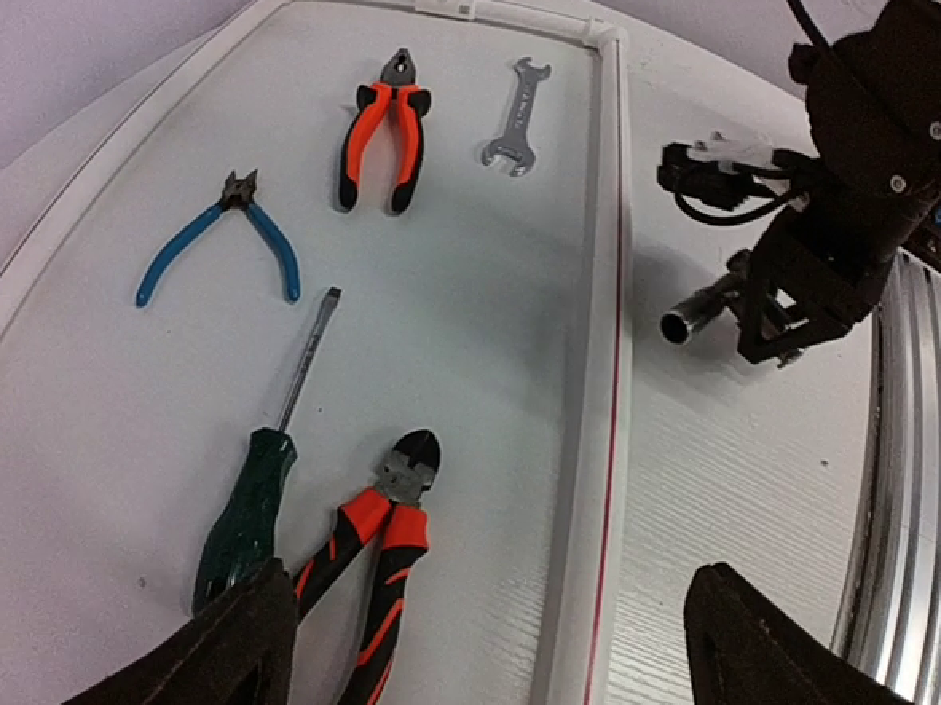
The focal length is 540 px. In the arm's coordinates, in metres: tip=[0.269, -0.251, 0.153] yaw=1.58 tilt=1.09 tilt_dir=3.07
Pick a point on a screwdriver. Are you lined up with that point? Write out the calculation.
Screwdriver: pixel (240, 544)
Where the gripper would land if lowered vertically: (441, 640)
Error right in the picture ≈ -0.091 m
Error up in the picture ≈ 0.031 m
Picture right, in the arm's axes = (cos(yaw), sin(yaw)) = (cos(1.58), sin(1.58)) = (-0.009, 1.000)
Picture up, in the arm's axes = (-sin(yaw), cos(yaw)) = (-1.000, -0.009)
Move = error right × picture right + error up × picture up = -0.091 × (-0.009, 1.000) + 0.031 × (-1.000, -0.009) = (-0.030, -0.091) m
Goal = tip + move = (0.269, -0.251) + (-0.030, -0.091) = (0.239, -0.342) m
Length of the move = √((-0.030)² + (-0.091)²) = 0.096 m
Lined up (within 0.02 m)? 0.096 ≥ 0.02, so no
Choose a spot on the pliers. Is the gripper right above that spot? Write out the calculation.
Pliers: pixel (394, 86)
Where the gripper would land if lowered vertically: (441, 640)
Error right in the picture ≈ -0.066 m
Error up in the picture ≈ 0.380 m
Picture right, in the arm's axes = (cos(yaw), sin(yaw)) = (cos(1.58), sin(1.58)) = (-0.009, 1.000)
Picture up, in the arm's axes = (-sin(yaw), cos(yaw)) = (-1.000, -0.009)
Move = error right × picture right + error up × picture up = -0.066 × (-0.009, 1.000) + 0.380 × (-1.000, -0.009) = (-0.379, -0.069) m
Goal = tip + move = (0.269, -0.251) + (-0.379, -0.069) = (-0.110, -0.320) m
Length of the move = √((-0.379)² + (-0.069)²) = 0.385 m
Lined up (within 0.02 m)? 0.385 ≥ 0.02, so no
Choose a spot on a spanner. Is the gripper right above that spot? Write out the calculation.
Spanner: pixel (512, 145)
Where the gripper would land if lowered vertically: (441, 640)
Error right in the picture ≈ 0.034 m
Error up in the picture ≈ 0.344 m
Picture right, in the arm's axes = (cos(yaw), sin(yaw)) = (cos(1.58), sin(1.58)) = (-0.009, 1.000)
Picture up, in the arm's axes = (-sin(yaw), cos(yaw)) = (-1.000, -0.009)
Move = error right × picture right + error up × picture up = 0.034 × (-0.009, 1.000) + 0.344 × (-1.000, -0.009) = (-0.344, 0.031) m
Goal = tip + move = (0.269, -0.251) + (-0.344, 0.031) = (-0.075, -0.220) m
Length of the move = √((-0.344)² + 0.031²) = 0.345 m
Lined up (within 0.02 m)? 0.345 ≥ 0.02, so no
